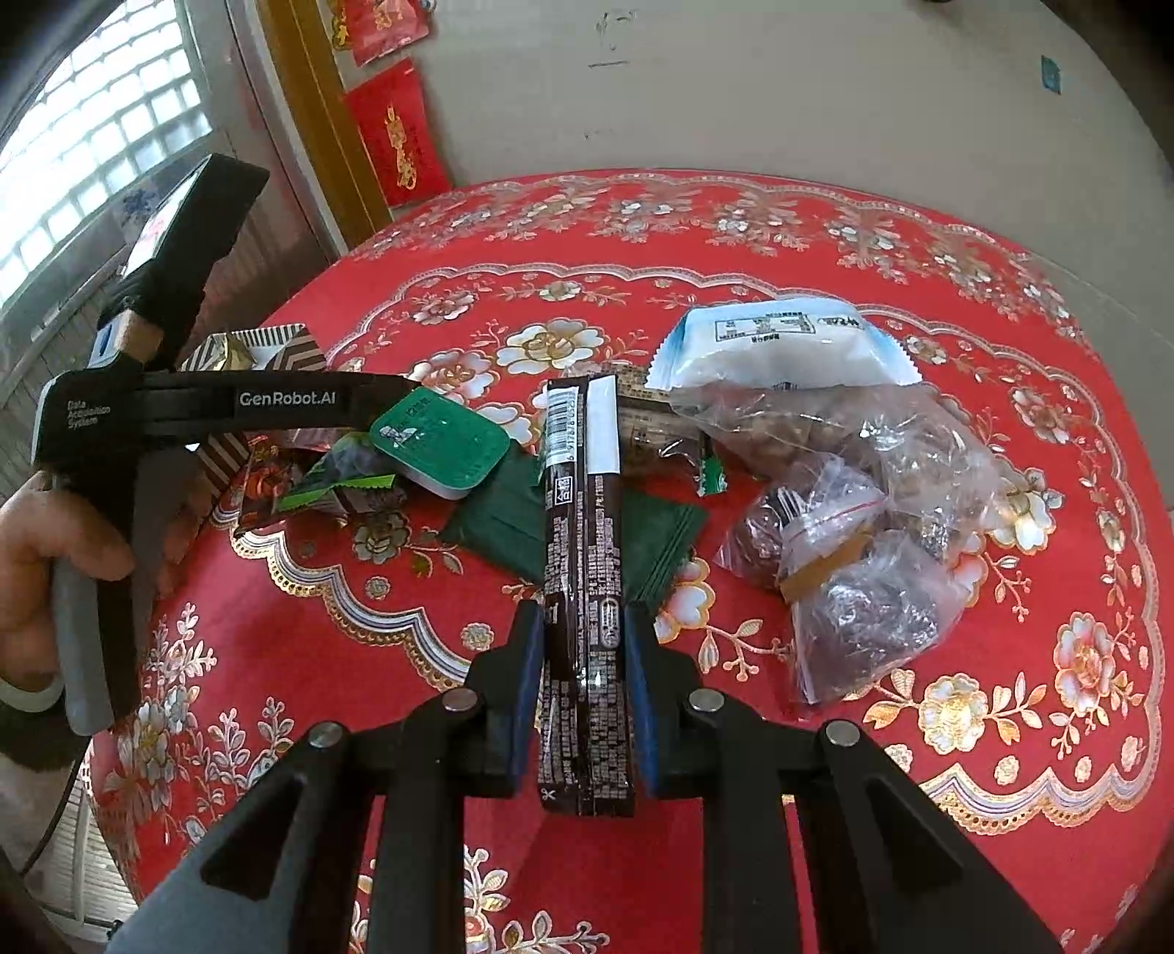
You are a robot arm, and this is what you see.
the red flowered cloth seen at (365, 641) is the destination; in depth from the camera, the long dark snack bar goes farther
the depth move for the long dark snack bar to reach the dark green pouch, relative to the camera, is farther
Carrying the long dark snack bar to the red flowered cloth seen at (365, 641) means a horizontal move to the left in the frame.
